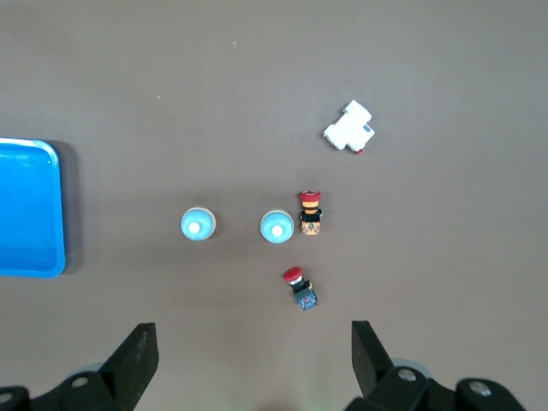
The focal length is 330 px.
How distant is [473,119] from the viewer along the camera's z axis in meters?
0.59

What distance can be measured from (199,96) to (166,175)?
16.0 centimetres

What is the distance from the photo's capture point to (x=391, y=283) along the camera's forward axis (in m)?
0.65

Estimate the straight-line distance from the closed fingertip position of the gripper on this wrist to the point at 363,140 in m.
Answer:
0.47

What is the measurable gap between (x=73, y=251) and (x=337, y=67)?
0.62 m

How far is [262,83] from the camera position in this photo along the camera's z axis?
23.26 inches

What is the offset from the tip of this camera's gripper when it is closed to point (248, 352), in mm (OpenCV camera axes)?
(-46, 245, 527)

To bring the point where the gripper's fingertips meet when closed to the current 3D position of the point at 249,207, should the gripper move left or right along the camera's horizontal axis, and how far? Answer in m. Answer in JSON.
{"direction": "left", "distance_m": 0.039}

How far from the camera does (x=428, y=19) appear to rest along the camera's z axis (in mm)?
563

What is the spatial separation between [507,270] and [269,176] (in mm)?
498

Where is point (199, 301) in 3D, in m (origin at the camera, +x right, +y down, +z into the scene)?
(-0.154, 0.193, 0.673)

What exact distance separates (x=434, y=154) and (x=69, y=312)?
2.600ft

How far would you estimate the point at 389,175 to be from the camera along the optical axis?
0.61 m

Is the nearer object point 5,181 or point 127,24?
point 127,24

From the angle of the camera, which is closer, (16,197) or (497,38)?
(497,38)

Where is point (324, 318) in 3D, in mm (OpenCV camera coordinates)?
(100, 228, 671)

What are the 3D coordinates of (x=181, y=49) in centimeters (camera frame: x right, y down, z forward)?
(-16.7, -28.0, 58.4)

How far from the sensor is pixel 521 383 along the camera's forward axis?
2.247 feet

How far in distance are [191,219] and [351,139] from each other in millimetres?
318

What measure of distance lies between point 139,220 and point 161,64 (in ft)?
0.96

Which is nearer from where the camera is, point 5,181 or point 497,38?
point 497,38

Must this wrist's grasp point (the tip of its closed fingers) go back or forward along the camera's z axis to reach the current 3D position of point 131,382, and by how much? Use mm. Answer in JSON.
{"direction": "back", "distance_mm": 40}

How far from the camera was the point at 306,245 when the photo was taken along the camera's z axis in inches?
25.37

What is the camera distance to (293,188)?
24.61 inches

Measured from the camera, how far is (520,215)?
62.0cm
